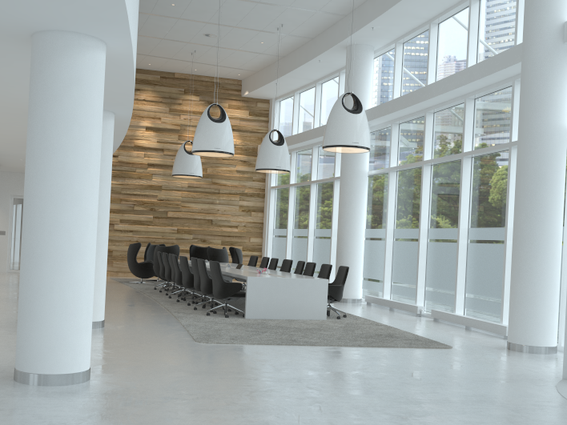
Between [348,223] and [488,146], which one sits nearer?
[488,146]

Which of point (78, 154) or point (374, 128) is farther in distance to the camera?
point (374, 128)

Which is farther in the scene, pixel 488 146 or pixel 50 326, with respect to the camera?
pixel 488 146

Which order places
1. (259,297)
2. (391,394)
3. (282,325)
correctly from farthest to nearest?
(259,297)
(282,325)
(391,394)

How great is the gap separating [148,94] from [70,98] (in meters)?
17.1

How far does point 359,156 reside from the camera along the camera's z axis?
55.7 feet

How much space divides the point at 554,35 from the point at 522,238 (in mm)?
2815

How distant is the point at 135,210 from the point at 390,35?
409 inches

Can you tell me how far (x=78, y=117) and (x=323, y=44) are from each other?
1259cm

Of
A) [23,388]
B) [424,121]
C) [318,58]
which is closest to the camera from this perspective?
[23,388]

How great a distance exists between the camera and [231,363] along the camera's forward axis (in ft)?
25.2

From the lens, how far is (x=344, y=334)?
1062 centimetres

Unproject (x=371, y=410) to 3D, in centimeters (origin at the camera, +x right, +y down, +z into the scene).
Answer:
(72, 164, 582)

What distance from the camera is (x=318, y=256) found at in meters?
20.5

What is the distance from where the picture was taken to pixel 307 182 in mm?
21143

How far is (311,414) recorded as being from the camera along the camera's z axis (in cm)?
559

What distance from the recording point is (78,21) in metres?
5.91

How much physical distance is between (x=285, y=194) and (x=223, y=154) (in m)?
8.54

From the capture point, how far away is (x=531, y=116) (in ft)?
32.9

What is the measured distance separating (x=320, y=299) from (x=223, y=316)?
1742 millimetres

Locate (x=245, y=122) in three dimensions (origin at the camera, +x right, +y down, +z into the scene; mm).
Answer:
(-1278, -2993, 23873)

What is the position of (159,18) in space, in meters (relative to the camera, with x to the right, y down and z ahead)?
(-3.04, -4.76, 17.54)

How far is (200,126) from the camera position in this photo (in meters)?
14.4
